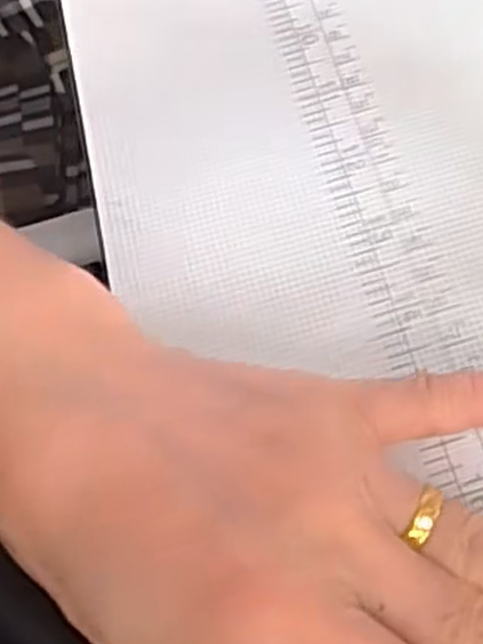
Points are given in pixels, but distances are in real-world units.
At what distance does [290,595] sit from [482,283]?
0.102 metres

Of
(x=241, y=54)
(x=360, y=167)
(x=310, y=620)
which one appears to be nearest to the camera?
(x=310, y=620)

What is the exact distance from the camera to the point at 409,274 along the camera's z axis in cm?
22.7

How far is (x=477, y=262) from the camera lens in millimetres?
226

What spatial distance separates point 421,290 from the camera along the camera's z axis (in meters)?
0.225

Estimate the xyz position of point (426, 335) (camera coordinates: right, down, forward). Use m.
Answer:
(0.048, 0.003, 0.220)

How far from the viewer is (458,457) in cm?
20.5

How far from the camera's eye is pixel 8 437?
0.179 metres

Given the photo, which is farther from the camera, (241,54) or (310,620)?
(241,54)

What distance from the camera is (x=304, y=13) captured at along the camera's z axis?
271 mm

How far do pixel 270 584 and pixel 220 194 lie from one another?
0.124 meters

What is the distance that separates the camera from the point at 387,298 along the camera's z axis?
8.85 inches

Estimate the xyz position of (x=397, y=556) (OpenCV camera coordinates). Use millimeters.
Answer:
(32, 47, 175)

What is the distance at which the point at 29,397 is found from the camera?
0.595 feet

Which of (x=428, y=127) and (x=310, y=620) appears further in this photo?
(x=428, y=127)

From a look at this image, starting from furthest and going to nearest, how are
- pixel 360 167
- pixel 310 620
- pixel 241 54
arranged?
pixel 241 54
pixel 360 167
pixel 310 620

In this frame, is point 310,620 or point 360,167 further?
point 360,167

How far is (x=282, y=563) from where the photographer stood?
6.42 inches

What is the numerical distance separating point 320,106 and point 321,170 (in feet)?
0.075

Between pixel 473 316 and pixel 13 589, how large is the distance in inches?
8.70

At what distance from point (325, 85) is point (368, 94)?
0.53 inches

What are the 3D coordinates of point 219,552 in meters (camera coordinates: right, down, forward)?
(-0.003, 0.041, 0.162)

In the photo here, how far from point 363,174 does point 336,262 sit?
0.030 m
